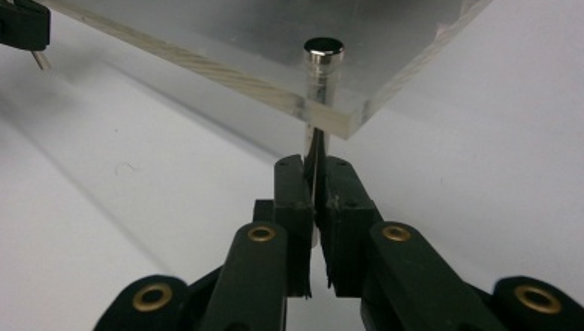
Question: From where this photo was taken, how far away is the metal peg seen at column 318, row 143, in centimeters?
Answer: about 8.0 centimeters

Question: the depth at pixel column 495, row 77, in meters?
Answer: about 0.169 meters

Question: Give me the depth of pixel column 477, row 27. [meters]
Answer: about 0.194 meters

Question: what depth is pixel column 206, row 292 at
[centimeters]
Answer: about 6.1 centimeters

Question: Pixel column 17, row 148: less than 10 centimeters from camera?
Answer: no

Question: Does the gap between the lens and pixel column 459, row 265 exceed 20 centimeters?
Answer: no

